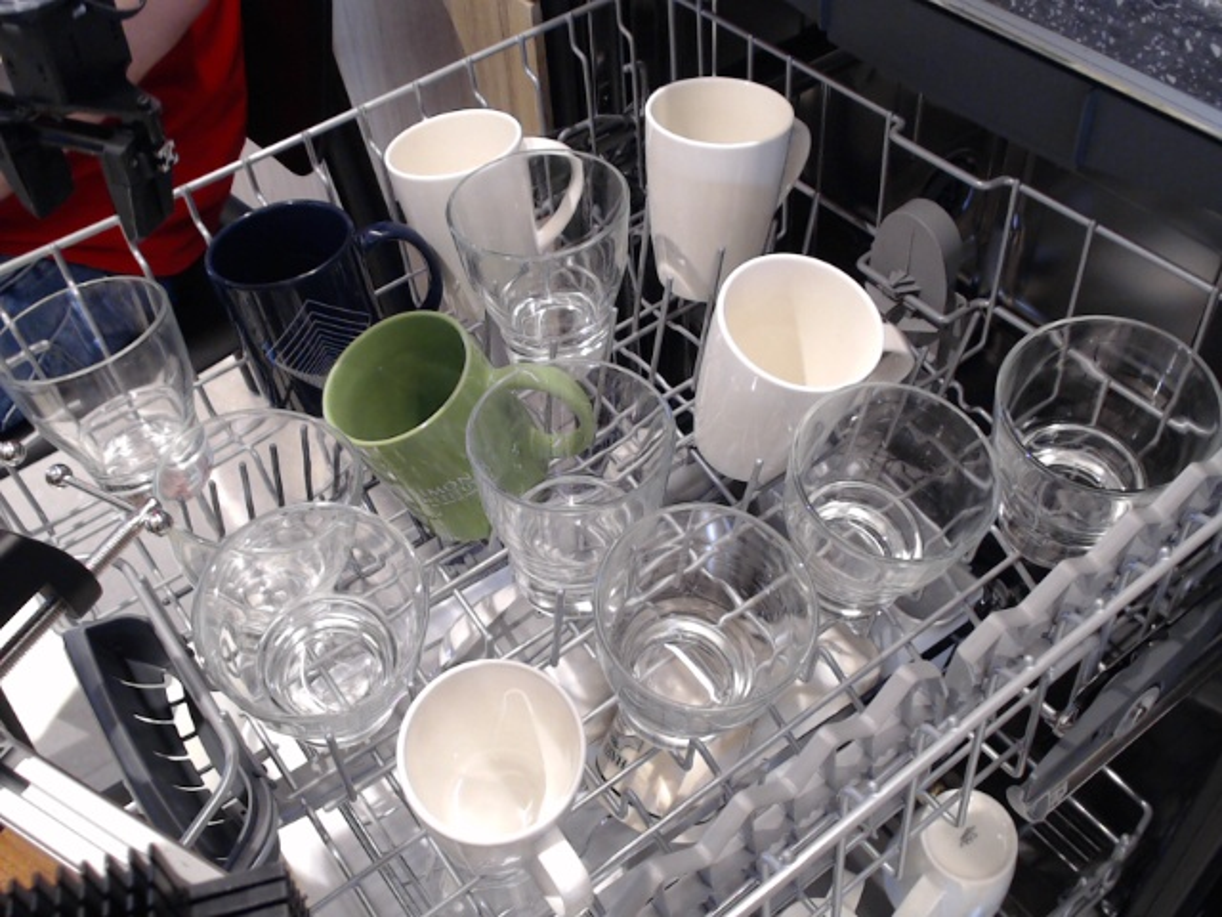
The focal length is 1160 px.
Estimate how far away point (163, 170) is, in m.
0.528
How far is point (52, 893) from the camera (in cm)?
21.7
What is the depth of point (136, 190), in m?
0.529
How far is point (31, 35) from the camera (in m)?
0.482
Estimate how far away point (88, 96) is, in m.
0.520
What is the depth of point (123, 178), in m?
0.520
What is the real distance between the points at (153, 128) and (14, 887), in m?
0.383
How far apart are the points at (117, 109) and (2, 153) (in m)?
0.068
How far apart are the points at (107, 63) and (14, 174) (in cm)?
7.6
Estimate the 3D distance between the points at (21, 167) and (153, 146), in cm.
8.0
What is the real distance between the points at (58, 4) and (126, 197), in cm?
8.3
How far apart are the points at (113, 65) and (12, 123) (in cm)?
6.0
